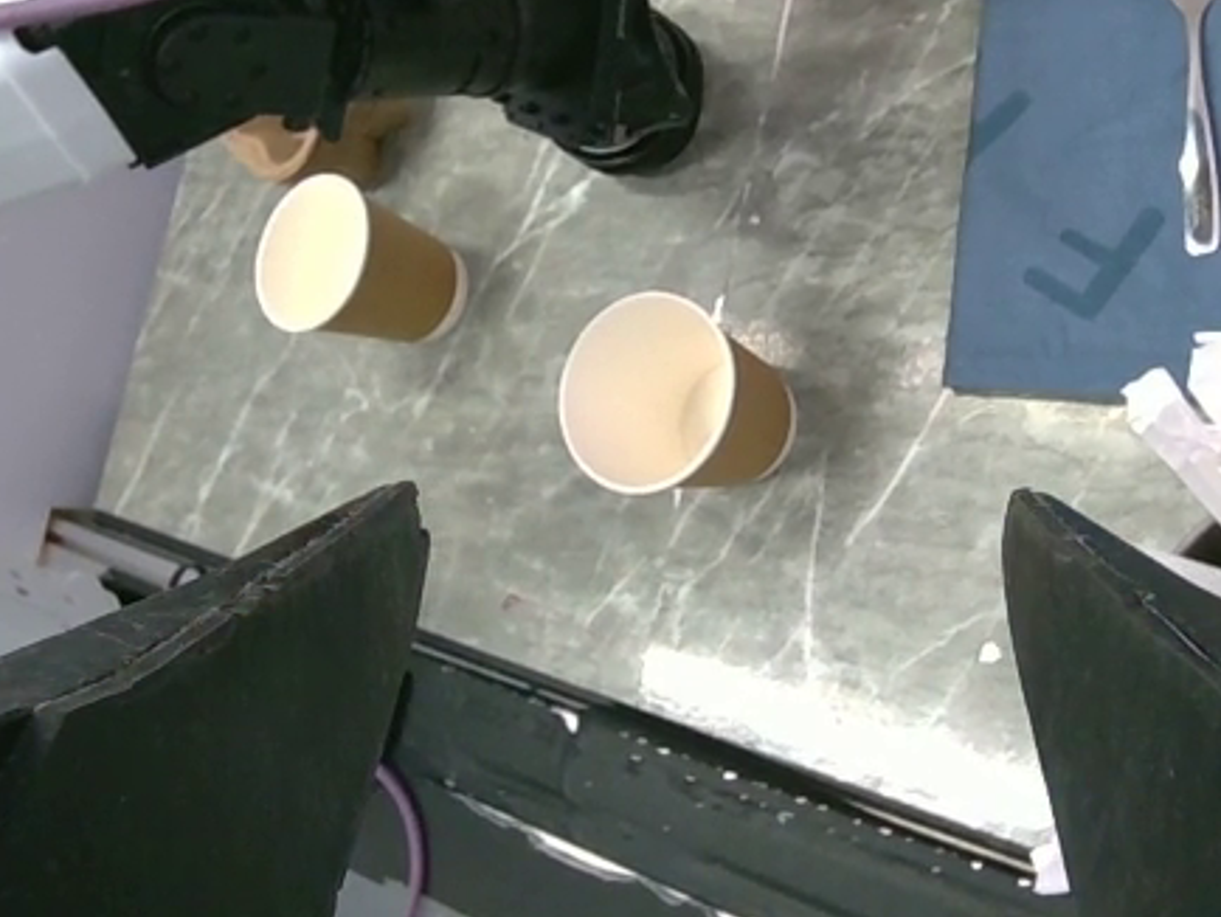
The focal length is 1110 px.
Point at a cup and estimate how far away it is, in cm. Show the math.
Location: (347, 268)
Edge pixels: (260, 248), (462, 266)
Size in pixels = √((462 - 260)² + (266 - 248)²) = 203 px
Real size ≈ 11.0 cm
Depth = focal length · real size / size in pixels = 1110 · 11.0 / 203 = 60.1 cm
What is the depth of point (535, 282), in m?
0.64
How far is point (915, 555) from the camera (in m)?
0.50
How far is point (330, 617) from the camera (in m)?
0.12
